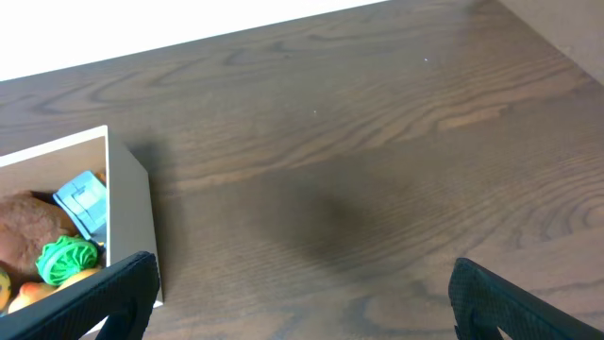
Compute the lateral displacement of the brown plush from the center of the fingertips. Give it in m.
0.28 to the left
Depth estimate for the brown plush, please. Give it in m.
0.31
